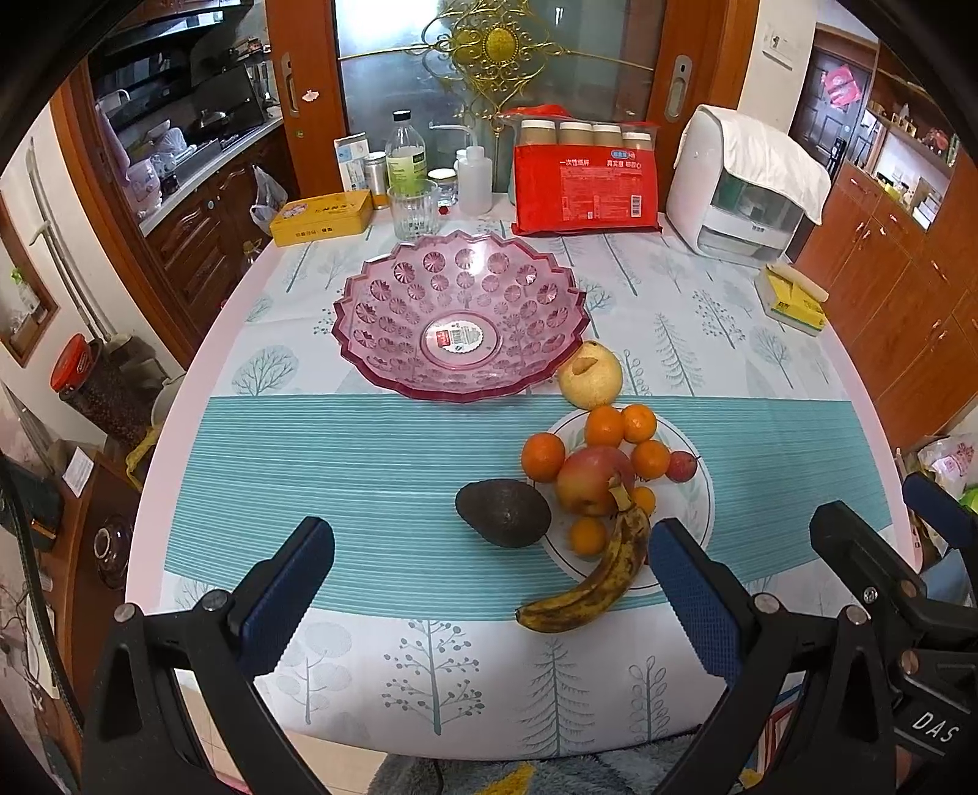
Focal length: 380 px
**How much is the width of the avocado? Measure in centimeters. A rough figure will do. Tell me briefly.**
8 cm, roughly.

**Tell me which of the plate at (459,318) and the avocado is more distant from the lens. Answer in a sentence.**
That's the plate.

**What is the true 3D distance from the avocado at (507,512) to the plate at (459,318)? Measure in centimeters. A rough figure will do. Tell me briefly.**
~27 cm

